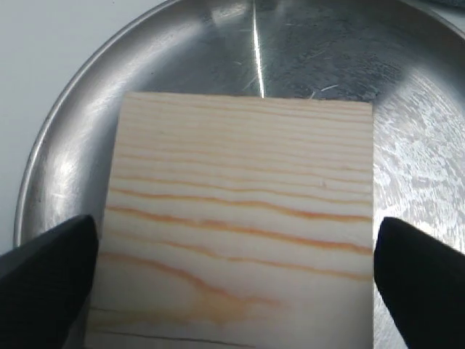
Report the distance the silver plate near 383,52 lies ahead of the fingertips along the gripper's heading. 0.105 metres in the pointing direction.
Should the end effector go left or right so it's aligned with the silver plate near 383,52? Right!
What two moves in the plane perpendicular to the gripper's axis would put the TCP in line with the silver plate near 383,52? You'd move 0.083 metres right and 0.059 metres up.
